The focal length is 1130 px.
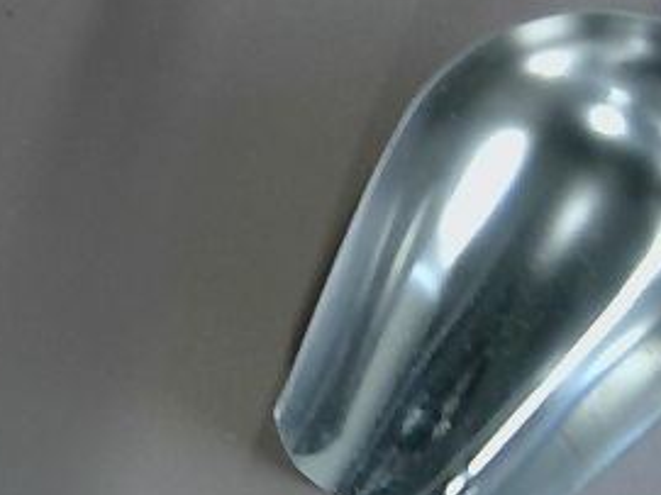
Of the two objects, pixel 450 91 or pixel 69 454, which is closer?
pixel 450 91

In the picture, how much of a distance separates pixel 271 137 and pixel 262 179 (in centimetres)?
1.2

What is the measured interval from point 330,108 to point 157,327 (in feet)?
0.251

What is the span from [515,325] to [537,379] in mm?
14

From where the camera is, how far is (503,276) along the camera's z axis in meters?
0.293

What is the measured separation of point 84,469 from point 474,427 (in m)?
0.104

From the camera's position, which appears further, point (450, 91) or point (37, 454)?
point (37, 454)

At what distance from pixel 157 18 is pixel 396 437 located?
0.421ft

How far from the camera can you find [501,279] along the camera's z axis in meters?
0.293

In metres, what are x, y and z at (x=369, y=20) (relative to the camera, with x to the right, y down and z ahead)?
(0.011, -0.062, 0.311)

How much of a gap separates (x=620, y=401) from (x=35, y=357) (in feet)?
0.493

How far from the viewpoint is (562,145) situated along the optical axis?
0.290 meters

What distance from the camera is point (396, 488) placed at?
0.300m

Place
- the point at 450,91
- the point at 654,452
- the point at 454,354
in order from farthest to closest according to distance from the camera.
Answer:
the point at 654,452 > the point at 454,354 > the point at 450,91

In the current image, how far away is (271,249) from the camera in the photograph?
1.014 feet

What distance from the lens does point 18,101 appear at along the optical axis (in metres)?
0.299

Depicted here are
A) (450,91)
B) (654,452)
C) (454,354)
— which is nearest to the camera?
(450,91)

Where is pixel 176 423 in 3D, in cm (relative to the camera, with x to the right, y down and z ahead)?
(-4.2, 4.8, 30.7)

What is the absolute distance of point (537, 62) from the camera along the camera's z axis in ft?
0.909

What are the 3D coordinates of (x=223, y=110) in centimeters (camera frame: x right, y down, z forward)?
(-2.9, -3.7, 30.6)

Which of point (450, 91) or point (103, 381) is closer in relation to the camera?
point (450, 91)

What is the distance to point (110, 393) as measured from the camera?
0.304 metres

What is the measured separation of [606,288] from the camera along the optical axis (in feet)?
0.957
